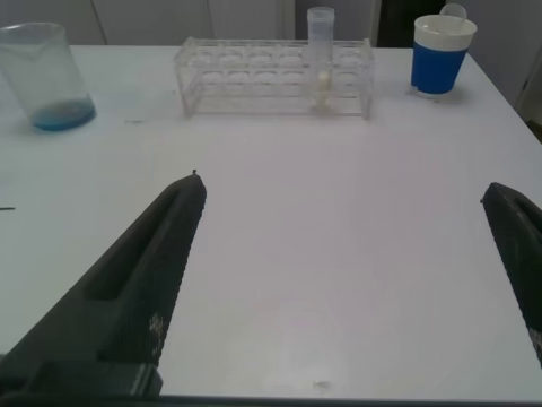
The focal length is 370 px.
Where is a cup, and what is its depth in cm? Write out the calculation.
Pixel: (445, 32)
Edges: (413, 49), (466, 52)
Apparent size = sqrt((466 - 413)^2 + (52 - 49)^2) = 53 px
Actual size ≈ 6.7 cm
Distance = focal length * actual size / apparent size = 370 * 6.7 / 53 = 46.8 cm
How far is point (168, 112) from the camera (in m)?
0.480
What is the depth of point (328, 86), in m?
0.451
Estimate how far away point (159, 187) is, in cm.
37.2
